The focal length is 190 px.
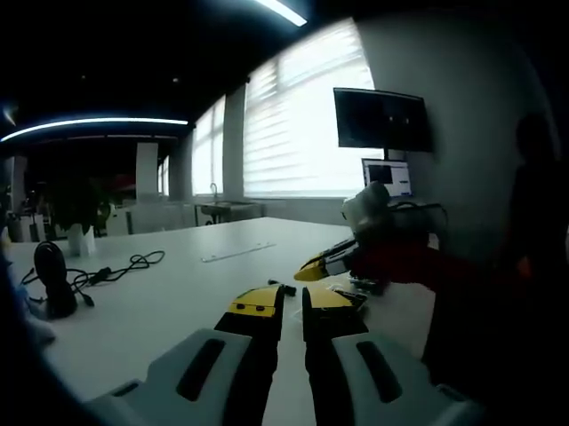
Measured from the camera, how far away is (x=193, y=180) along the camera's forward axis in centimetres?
406.6

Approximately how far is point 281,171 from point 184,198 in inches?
143.89

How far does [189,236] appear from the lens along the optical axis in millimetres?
1110

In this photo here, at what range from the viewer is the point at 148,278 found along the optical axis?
44.3cm

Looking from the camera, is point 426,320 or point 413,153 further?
point 413,153

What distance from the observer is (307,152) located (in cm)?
187.6

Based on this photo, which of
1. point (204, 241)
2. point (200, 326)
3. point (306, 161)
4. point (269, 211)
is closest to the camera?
point (200, 326)

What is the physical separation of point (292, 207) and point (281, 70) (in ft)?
6.005

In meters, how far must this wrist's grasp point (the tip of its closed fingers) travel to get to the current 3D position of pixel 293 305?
0.267

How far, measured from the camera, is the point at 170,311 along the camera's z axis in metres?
0.291

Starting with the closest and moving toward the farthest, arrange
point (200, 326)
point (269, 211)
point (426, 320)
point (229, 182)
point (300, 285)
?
1. point (426, 320)
2. point (200, 326)
3. point (300, 285)
4. point (269, 211)
5. point (229, 182)

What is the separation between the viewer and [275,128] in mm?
2148

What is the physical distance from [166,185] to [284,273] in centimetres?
576.5

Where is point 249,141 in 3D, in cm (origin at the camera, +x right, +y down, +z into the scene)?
(-56.8, -98.3, 251.4)

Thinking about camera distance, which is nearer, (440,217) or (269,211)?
(440,217)

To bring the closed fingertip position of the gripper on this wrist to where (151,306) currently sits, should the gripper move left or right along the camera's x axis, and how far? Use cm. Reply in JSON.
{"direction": "left", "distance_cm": 30.6}

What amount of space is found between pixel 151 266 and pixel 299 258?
0.571m

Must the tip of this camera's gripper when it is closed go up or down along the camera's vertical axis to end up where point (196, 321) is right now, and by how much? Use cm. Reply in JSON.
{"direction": "down", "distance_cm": 15.9}

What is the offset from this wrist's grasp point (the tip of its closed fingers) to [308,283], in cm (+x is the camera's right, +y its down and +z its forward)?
(5.2, 13.5, 32.6)

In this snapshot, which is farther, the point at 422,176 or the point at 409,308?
the point at 422,176

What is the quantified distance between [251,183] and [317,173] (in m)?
1.085

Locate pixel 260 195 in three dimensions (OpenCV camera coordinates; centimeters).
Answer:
(-38.2, -19.4, 243.7)

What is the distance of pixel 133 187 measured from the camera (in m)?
3.757

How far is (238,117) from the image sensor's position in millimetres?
2662

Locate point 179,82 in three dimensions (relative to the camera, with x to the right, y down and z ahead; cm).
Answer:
(-224.5, -262.1, 266.0)

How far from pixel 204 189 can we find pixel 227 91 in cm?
204.7

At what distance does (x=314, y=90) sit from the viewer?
1719 millimetres
